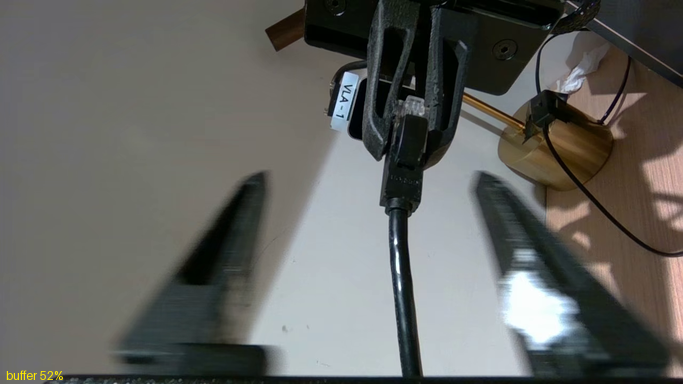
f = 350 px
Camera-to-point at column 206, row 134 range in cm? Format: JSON {"result_cm": 37.5}
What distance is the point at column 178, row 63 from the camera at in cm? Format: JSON {"result_cm": 39.1}
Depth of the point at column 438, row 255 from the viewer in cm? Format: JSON {"result_cm": 44.6}
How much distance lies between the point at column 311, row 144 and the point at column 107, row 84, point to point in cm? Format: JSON {"result_cm": 22.1}
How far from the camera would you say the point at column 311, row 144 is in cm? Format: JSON {"result_cm": 42.0}
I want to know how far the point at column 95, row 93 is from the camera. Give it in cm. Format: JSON {"result_cm": 34.7}
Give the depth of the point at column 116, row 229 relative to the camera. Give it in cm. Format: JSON {"result_cm": 31.4}
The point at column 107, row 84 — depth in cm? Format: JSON {"result_cm": 35.5}
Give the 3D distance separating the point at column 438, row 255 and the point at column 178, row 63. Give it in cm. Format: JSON {"result_cm": 38.7}
